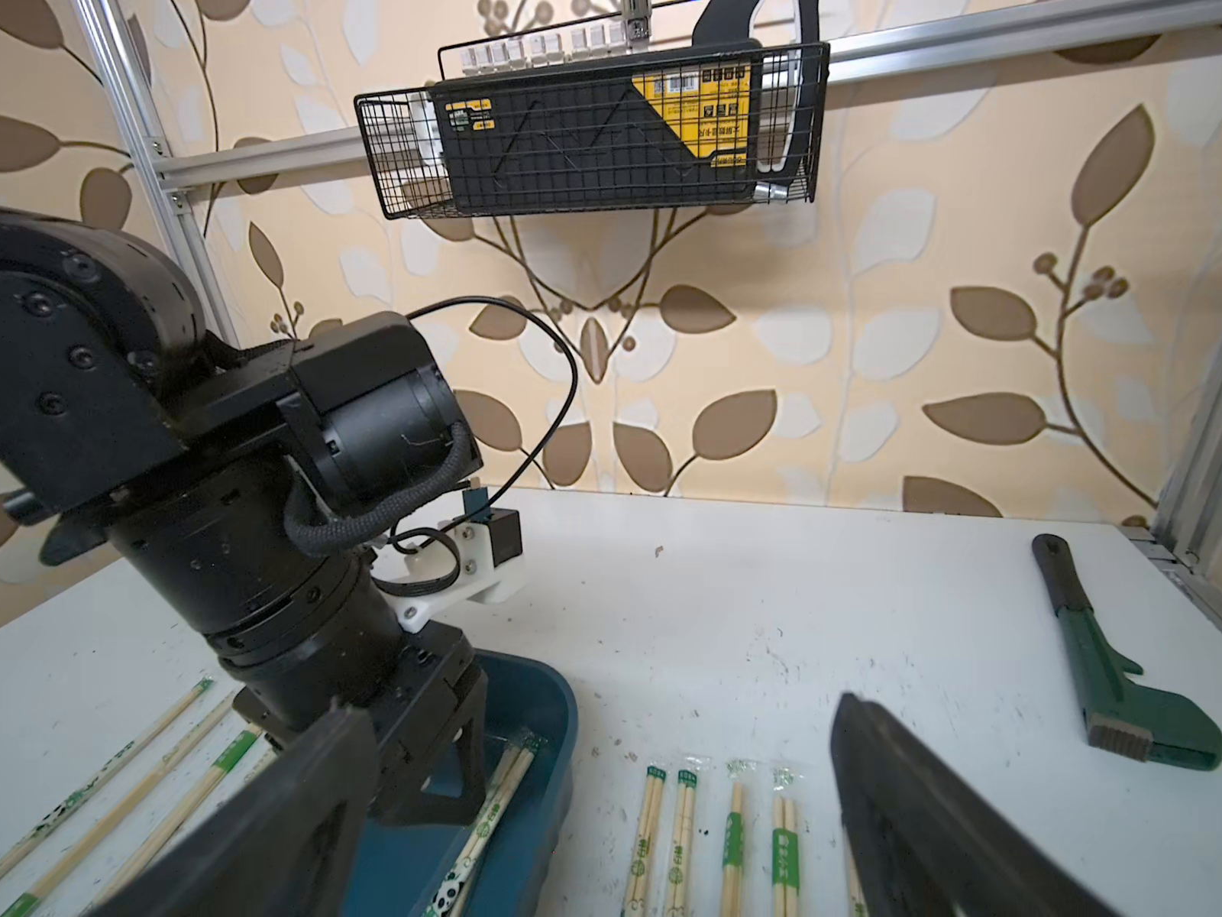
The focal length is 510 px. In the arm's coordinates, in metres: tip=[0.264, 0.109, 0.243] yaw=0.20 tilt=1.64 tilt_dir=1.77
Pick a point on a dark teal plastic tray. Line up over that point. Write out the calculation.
Dark teal plastic tray: pixel (405, 857)
Where the gripper would land: below the picture
Offset right in the picture ≈ -0.143 m
Offset up in the picture ≈ 0.126 m
Picture right, in the arm's axes = (cos(yaw), sin(yaw)) = (cos(0.20), sin(0.20)) = (0.980, 0.199)
Picture up, in the arm's axes = (-sin(yaw), cos(yaw)) = (-0.199, 0.980)
Move = offset right × picture right + offset up × picture up = -0.143 × (0.980, 0.199) + 0.126 × (-0.199, 0.980) = (-0.165, 0.095) m
New position = tip + move = (0.264, 0.109) + (-0.165, 0.095) = (0.099, 0.204) m
Distance to move = √((-0.165)² + 0.095²) = 0.190 m
Lined up before moving (within 0.02 m)? 0.190 ≥ 0.02, so no
